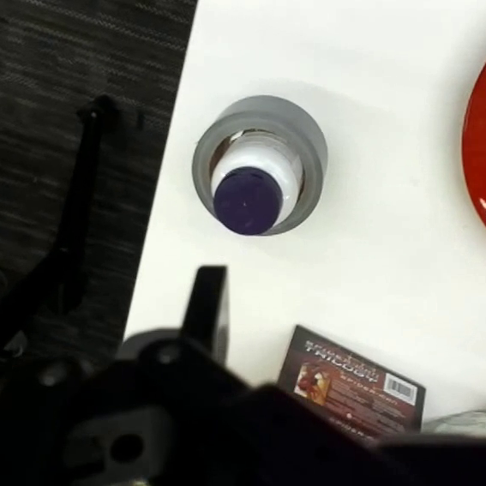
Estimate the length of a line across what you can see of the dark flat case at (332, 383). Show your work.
True size: about 13.9 cm
Edge pixels: (285, 360), (419, 427)
Size in the image = sqrt((419 - 285)^2 + (427 - 360)^2) = 150 px
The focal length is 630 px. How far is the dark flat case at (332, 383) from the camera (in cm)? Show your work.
Depth = focal length * true size / size in the image = 630 * 13.9 / 150 = 58.4 cm
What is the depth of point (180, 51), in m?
1.262
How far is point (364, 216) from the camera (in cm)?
53.8
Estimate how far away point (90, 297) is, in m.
1.556
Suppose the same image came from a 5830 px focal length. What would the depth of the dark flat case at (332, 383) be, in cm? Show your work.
Depth = focal length * true size / size in the image = 5830 * 13.9 / 150 = 540.2 cm
